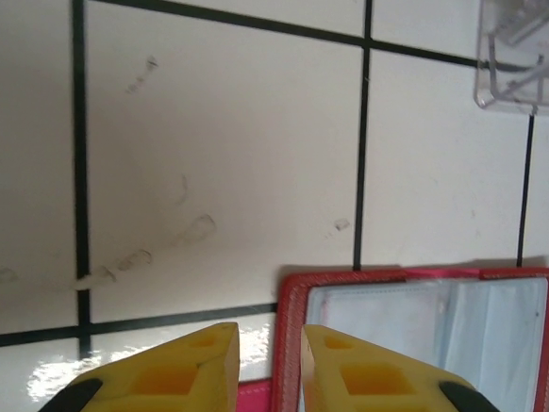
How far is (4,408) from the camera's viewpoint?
0.349 feet

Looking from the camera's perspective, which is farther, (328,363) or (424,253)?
(424,253)

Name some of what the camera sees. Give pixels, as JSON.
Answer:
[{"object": "clear box", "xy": [524, 43]}]

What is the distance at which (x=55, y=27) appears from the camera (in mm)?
102

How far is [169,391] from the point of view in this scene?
0.07 m

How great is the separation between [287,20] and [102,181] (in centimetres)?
8.3

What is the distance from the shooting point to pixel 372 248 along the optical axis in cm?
15.4

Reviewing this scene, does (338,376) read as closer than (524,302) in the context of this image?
Yes

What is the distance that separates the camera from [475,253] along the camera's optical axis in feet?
0.58

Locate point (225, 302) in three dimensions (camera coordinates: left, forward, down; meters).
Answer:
(0.017, 0.131, 0.034)

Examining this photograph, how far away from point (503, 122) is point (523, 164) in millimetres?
26

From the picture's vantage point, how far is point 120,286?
0.12m

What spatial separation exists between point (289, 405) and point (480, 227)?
11.9 centimetres

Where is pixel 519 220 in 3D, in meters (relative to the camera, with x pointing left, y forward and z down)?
(-0.123, 0.189, 0.007)

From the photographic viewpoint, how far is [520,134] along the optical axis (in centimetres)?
18.3

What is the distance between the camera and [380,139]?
15.0 centimetres

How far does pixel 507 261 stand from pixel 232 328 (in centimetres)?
16.2

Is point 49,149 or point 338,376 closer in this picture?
point 338,376
